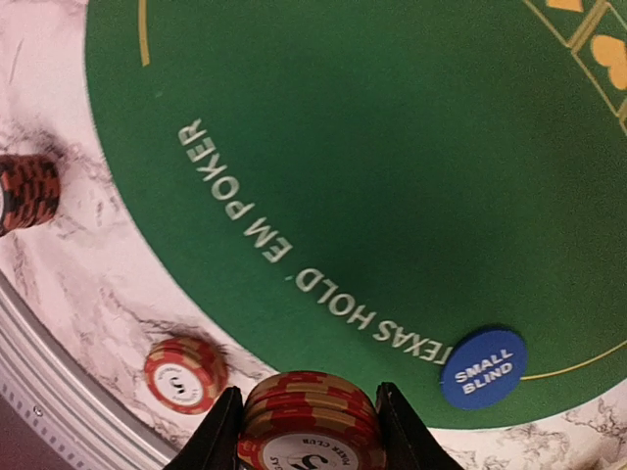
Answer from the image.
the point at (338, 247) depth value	14.1 cm.
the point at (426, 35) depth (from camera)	12.0 cm.
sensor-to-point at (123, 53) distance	13.1 cm.
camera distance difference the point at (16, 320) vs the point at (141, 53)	4.5 cm.
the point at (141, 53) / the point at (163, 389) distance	16.5 cm.
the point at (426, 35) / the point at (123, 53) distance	13.9 cm.
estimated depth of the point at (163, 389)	14.9 cm.
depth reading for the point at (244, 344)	15.4 cm.
